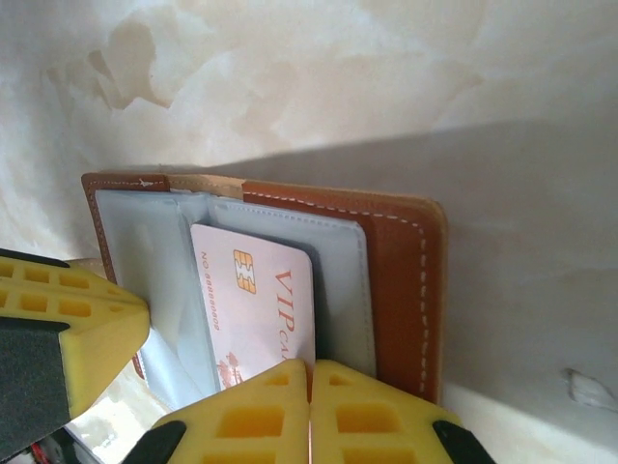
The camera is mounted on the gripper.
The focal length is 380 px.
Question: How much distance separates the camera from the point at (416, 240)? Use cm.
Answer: ~7.0 cm.

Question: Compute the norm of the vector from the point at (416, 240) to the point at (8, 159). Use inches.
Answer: ~9.5 in.

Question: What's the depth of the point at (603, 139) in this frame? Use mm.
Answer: ~64 mm.

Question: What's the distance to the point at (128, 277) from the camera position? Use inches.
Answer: ~6.2 in.

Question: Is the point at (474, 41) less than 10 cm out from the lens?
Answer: Yes.

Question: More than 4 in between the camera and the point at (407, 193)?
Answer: No.

